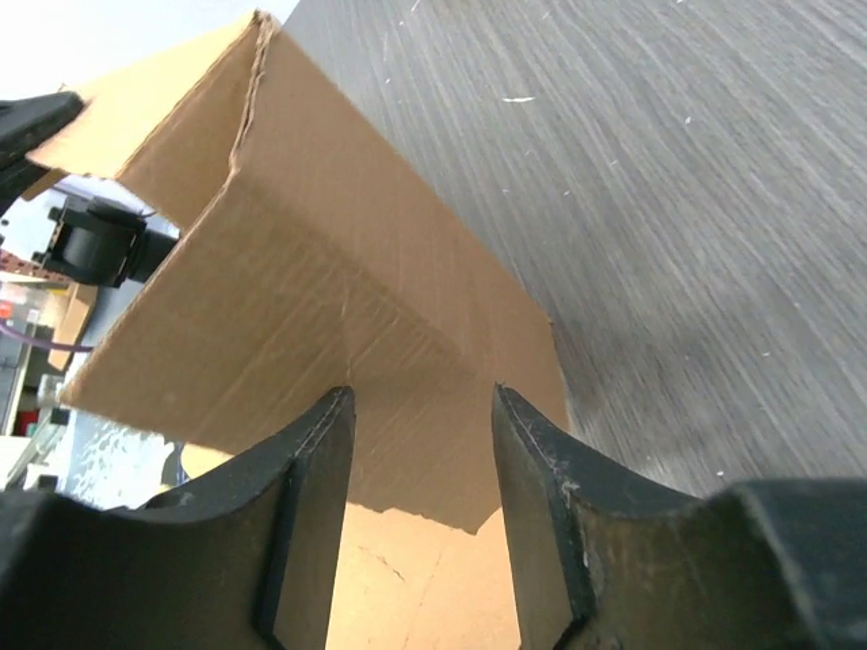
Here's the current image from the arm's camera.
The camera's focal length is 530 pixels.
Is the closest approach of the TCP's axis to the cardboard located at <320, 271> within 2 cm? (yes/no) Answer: No.
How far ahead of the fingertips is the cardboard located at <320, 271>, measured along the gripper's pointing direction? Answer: 0.6 cm ahead.
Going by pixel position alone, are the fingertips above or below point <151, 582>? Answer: The fingertips appear above point <151, 582> in the camera image.
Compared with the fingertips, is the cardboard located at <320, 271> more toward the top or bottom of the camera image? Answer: The cardboard located at <320, 271> is nearer the top of the camera image than the fingertips.
